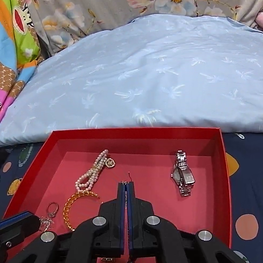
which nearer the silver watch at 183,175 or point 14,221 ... Point 14,221.
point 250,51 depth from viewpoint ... 39 centimetres.
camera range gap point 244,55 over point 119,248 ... 30 centimetres.
